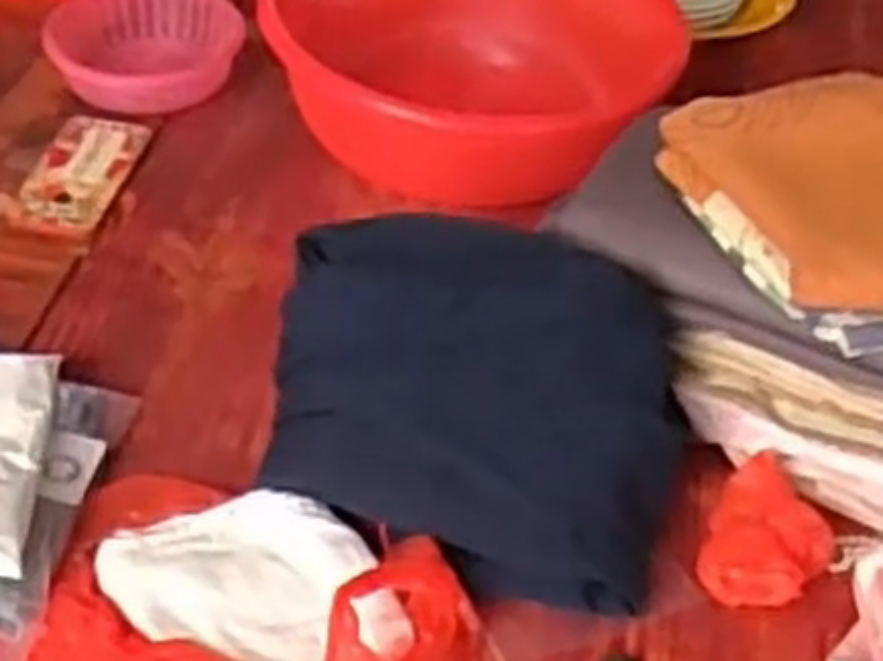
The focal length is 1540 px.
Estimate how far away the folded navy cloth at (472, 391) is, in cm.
98.4
